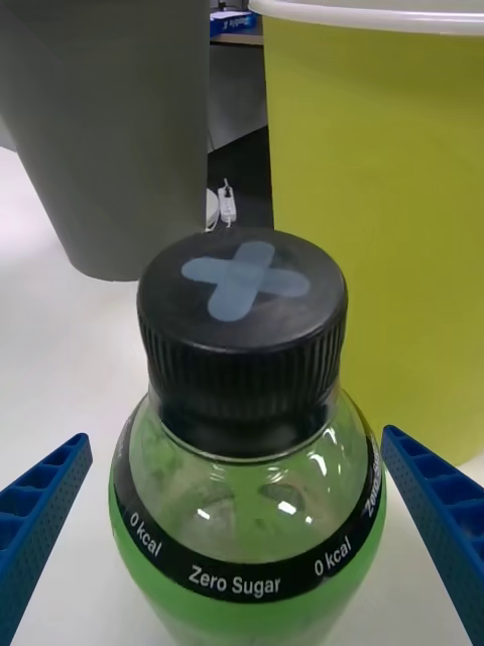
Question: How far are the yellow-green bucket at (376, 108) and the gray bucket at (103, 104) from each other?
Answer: Estimated: 237 millimeters.

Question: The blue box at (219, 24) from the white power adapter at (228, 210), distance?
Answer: Best guess: 780 millimeters.

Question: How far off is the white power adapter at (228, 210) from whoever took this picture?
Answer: Depth: 2007 millimeters.

